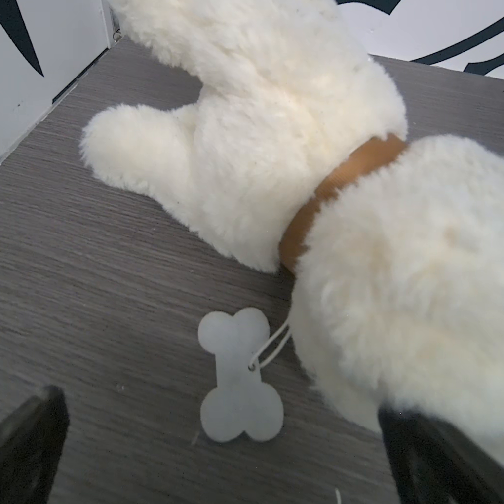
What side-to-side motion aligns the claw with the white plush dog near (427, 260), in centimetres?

Right by 4.9 cm.

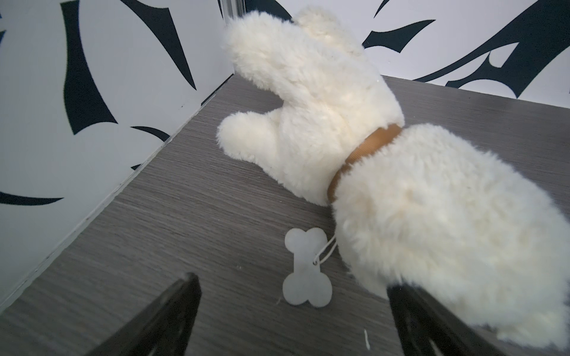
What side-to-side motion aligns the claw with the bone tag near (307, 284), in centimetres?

Right by 1.2 cm.

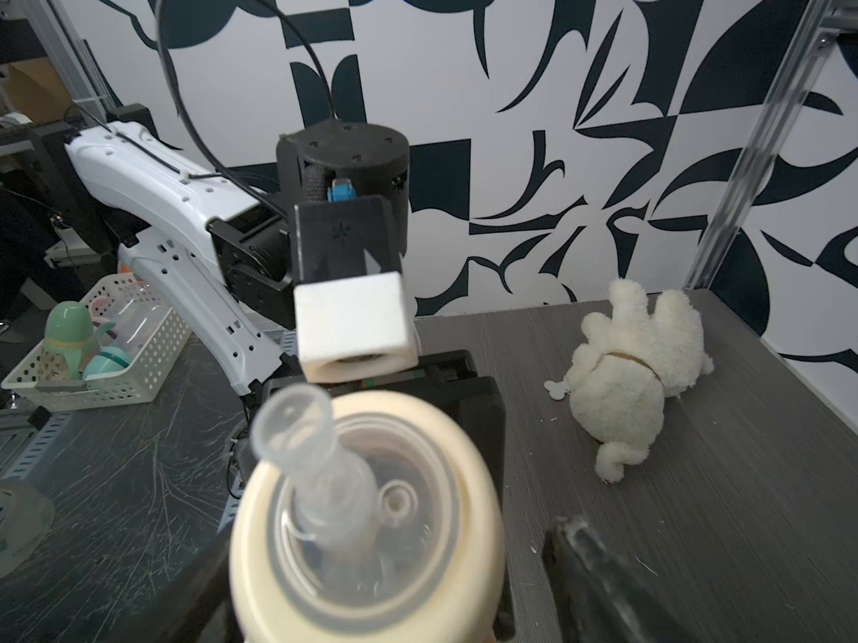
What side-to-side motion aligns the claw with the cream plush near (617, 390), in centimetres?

Right by 24.6 cm.

